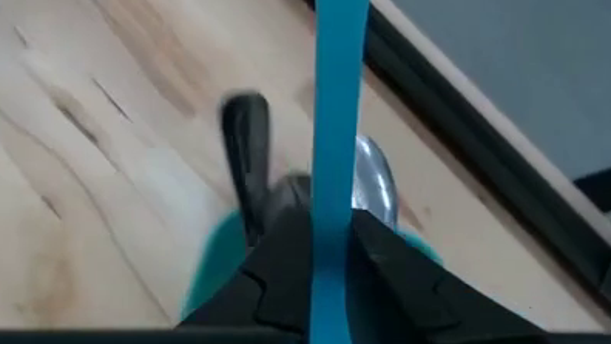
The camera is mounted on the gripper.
From this vantage point, how far off is the thin teal strip at <337, 3>? (Unit: metres) Answer in a sentence. I'd say 0.081 m.
What is the distance between the camera and the spot at <415, 304>? (Unit: metres) Answer in a sentence. I'd say 0.067 m.
Between the spot at <300, 199> and the spot at <93, 104>, what's closest to the camera? Tell me briefly. the spot at <300, 199>
Please tell me the depth of the spot at <113, 236> as seen from the camera. (Unit: metres) Answer in a sentence. Its depth is about 0.244 m.
